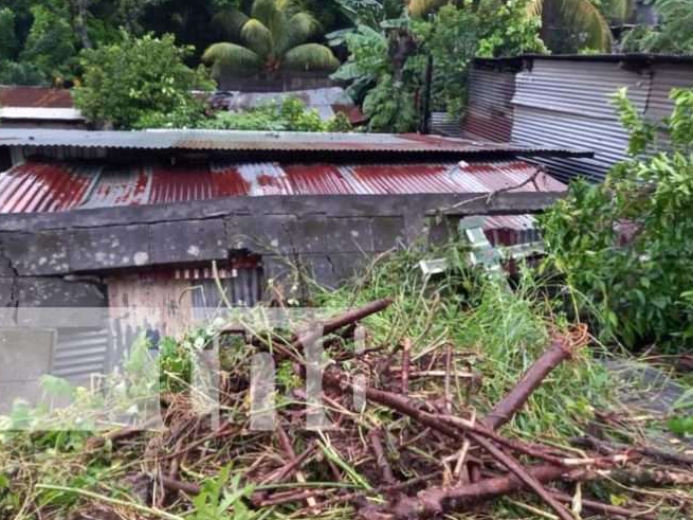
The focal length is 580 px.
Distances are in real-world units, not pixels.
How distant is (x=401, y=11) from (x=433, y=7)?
1733mm

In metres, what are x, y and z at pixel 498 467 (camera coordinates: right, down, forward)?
(0.46, 0.63, 1.73)

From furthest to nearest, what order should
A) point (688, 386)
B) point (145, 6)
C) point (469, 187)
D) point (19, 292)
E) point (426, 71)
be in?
point (145, 6), point (426, 71), point (469, 187), point (19, 292), point (688, 386)

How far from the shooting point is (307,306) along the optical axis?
3.15 metres

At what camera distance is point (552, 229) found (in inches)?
135

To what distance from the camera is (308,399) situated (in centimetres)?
197

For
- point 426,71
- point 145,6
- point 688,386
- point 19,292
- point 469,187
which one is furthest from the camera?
point 145,6

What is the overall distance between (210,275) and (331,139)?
3661 millimetres

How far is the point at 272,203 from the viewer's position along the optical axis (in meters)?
3.69

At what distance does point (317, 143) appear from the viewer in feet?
19.8

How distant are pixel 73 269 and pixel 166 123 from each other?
806cm

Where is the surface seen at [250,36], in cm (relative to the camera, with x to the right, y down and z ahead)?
(-303, -702, 1813)

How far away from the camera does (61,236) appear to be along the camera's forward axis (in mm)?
3397

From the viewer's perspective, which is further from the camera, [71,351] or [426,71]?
[426,71]

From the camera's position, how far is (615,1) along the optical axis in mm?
12400

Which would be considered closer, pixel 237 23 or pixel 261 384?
pixel 261 384

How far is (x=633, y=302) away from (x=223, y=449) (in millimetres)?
2309

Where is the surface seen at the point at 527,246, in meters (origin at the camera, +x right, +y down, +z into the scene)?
(1.18, -0.09, 3.75)

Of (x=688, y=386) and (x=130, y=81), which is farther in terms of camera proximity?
(x=130, y=81)

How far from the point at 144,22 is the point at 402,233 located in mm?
20177

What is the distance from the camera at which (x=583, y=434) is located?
2.01 m

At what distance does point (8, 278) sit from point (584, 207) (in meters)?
3.35

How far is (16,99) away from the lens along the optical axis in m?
13.5
